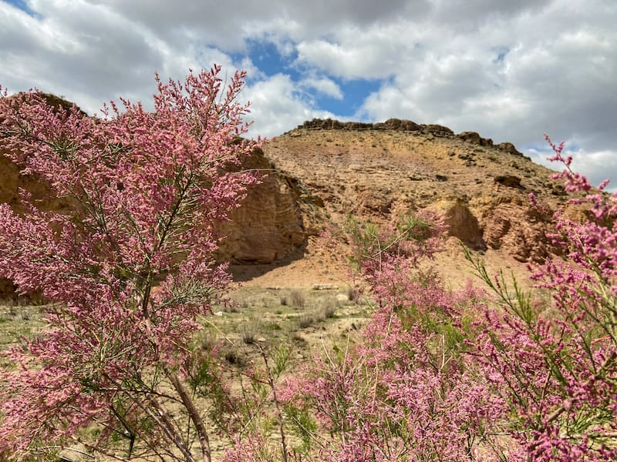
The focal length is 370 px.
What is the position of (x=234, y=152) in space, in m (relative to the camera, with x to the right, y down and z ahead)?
(-0.50, -0.53, 2.47)

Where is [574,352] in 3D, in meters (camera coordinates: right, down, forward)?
(1.12, 0.51, 1.54)

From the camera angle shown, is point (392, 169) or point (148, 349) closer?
point (148, 349)

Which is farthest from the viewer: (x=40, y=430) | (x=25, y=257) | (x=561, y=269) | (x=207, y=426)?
(x=207, y=426)

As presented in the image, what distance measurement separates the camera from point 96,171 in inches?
112

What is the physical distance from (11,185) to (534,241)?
97.7 feet

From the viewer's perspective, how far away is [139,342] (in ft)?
7.56

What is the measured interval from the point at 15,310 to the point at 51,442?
822 centimetres

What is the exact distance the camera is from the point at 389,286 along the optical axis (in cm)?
601

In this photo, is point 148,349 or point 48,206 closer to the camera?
point 148,349

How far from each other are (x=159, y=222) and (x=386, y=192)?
2774 cm

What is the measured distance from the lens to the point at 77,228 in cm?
297

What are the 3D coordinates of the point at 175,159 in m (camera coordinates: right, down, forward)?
(-0.82, -0.45, 2.27)

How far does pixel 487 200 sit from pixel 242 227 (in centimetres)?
1889

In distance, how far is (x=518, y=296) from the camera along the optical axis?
4.44 feet

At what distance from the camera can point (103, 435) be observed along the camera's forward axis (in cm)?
258

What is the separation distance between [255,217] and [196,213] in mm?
19924

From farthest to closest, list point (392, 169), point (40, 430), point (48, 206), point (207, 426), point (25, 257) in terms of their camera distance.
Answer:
1. point (392, 169)
2. point (48, 206)
3. point (207, 426)
4. point (25, 257)
5. point (40, 430)

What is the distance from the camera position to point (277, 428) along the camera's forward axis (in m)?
5.27

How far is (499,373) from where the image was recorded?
187 centimetres

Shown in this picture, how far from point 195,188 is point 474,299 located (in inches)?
159

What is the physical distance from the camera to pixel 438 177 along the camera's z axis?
37.7 meters

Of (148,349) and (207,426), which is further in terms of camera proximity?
(207,426)
